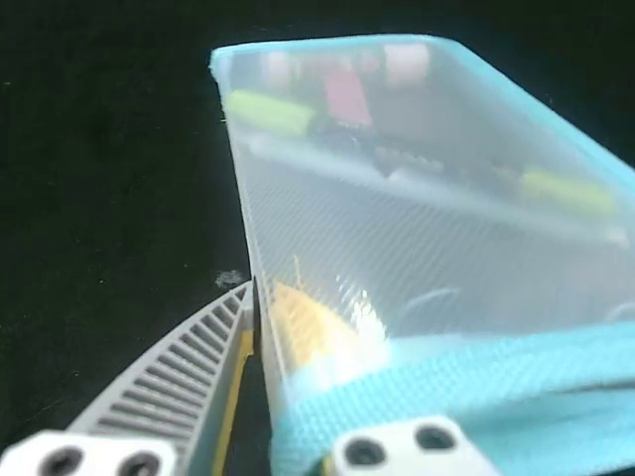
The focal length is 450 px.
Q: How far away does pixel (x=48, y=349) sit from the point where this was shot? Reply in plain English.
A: 23.9 cm from the camera.
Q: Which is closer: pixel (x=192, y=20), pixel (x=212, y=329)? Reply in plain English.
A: Pixel (x=212, y=329).
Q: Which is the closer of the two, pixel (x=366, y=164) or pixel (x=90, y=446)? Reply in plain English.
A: It's pixel (x=90, y=446).
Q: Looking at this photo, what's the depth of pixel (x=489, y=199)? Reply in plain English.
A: 21.5 cm, roughly.
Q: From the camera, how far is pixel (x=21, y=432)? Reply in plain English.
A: 23.4 cm or so.
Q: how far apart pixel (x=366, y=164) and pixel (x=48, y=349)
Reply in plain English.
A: My estimate is 19.2 cm.
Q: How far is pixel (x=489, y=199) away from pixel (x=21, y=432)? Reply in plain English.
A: The distance is about 26.4 cm.
